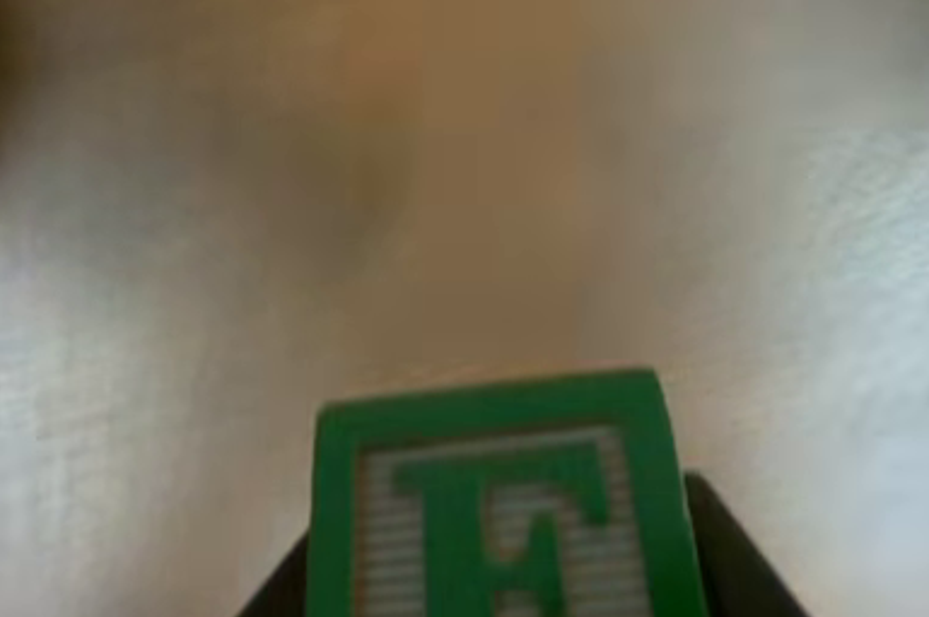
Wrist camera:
How far must the fingertips go to be at the block located at column 503, row 555?
=> 3.0 cm
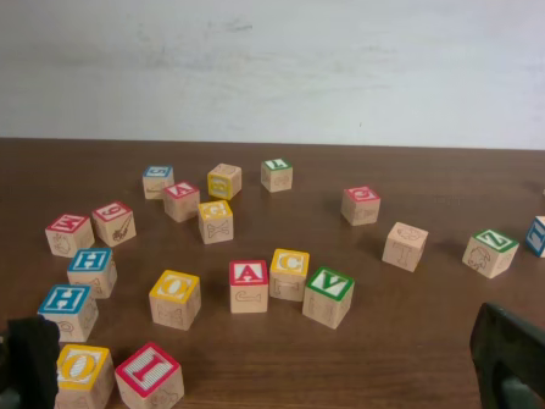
How far must the fingertips go to be at the block located at column 174, row 293?
=> 21.6 cm
